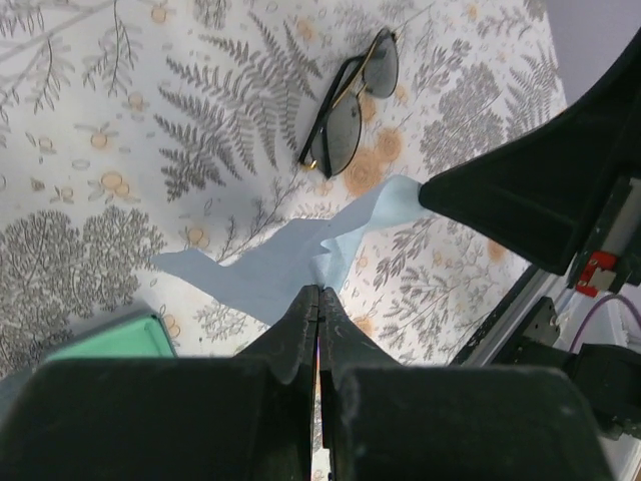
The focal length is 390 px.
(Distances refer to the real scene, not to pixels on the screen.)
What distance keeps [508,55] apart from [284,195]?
1.122ft

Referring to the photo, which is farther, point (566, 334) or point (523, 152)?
point (566, 334)

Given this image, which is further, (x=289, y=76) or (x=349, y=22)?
(x=349, y=22)

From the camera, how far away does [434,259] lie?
402 millimetres

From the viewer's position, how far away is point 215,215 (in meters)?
0.271

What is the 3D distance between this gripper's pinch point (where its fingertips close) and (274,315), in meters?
0.036

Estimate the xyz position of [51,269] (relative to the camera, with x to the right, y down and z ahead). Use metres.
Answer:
(-0.154, 0.014, 0.220)

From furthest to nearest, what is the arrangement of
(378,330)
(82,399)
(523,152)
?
(378,330) → (523,152) → (82,399)

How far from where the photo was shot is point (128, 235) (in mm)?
241

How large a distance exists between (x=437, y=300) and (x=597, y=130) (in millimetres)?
282

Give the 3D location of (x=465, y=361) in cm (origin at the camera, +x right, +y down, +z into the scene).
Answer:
(16.4, 13.4, 44.6)

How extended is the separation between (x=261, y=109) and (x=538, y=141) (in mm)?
190

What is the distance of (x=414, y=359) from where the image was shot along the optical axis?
0.395m

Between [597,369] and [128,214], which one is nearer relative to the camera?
[128,214]

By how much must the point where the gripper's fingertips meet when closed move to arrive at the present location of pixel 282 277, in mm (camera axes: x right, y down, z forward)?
(-16, -4, 27)

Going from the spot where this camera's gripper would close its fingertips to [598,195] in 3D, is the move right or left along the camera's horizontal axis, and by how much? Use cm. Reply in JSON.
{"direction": "right", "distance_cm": 10.7}

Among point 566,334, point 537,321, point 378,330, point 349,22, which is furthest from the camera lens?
point 566,334

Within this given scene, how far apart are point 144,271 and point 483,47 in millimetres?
412

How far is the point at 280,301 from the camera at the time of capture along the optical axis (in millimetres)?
175

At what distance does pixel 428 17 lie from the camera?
0.374 m

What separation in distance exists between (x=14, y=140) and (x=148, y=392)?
241 millimetres

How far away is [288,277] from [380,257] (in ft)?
0.651

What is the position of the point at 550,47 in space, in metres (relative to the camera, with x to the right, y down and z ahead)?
(0.296, -0.255, 0.500)

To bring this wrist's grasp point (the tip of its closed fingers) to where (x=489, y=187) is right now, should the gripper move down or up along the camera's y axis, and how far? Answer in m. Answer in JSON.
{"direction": "up", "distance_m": 0.046}

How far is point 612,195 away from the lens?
0.455 feet

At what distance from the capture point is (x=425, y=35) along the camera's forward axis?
0.373 m

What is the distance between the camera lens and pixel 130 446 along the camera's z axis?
0.029m
